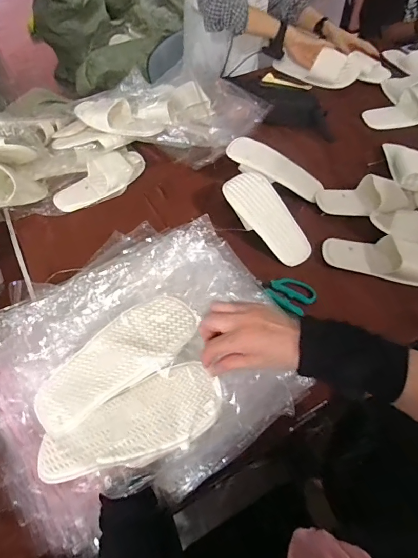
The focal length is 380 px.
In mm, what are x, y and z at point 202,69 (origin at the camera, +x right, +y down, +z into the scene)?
(-24, -759, 1356)

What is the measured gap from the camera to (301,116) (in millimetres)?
1042

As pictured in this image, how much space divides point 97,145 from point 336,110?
28.02 inches

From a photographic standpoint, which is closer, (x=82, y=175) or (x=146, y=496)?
(x=146, y=496)

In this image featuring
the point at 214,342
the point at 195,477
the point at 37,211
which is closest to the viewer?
the point at 214,342

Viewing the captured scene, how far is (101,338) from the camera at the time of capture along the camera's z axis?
1.859 ft

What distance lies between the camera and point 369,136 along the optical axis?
3.515ft

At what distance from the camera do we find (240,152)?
85.0cm

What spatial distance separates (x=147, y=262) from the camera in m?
0.667

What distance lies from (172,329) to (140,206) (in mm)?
398

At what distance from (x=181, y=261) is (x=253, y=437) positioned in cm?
30.1

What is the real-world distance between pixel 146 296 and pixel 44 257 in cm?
27.1

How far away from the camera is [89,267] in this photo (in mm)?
667

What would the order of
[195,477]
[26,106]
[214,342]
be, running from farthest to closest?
[26,106], [195,477], [214,342]

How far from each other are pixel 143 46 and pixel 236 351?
1.591 meters

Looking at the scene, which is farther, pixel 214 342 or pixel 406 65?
pixel 406 65

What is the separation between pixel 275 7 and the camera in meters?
1.370

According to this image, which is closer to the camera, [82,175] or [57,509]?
[57,509]

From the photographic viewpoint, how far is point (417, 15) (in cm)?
182.4

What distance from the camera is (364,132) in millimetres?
1085

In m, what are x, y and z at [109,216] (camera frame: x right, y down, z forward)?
(-0.223, -0.139, 0.829)

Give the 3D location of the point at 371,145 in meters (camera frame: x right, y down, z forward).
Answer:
(0.429, -0.356, 1.033)

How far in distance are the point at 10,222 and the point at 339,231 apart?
0.704m
